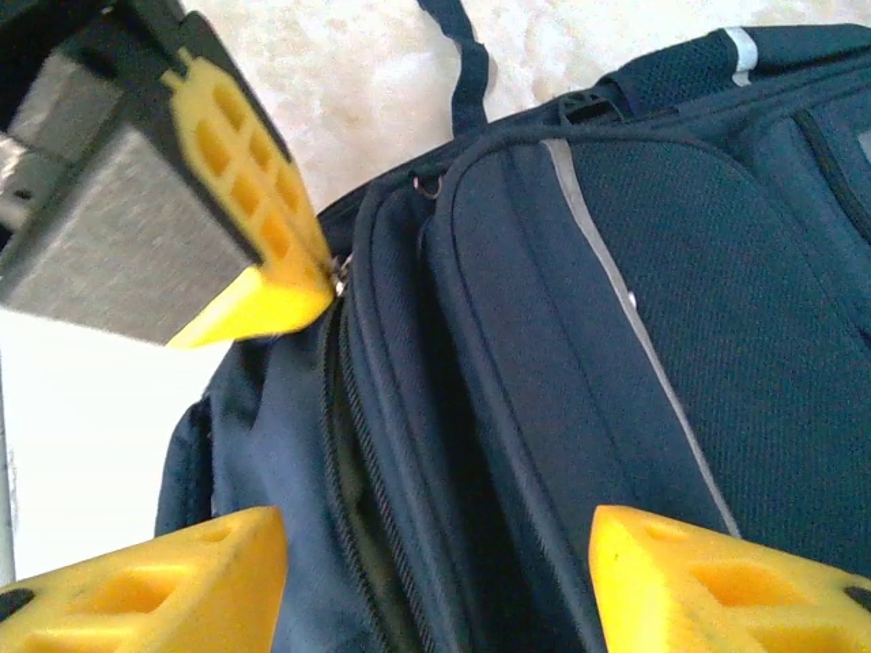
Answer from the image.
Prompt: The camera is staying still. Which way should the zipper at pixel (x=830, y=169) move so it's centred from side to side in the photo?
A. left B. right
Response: A.

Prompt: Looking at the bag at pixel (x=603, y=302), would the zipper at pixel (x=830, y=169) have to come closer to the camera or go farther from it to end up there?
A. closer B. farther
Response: A.

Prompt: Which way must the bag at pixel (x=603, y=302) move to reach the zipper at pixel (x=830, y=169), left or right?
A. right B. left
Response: A.

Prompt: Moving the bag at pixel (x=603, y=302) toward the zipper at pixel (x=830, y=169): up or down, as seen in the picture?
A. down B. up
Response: B.

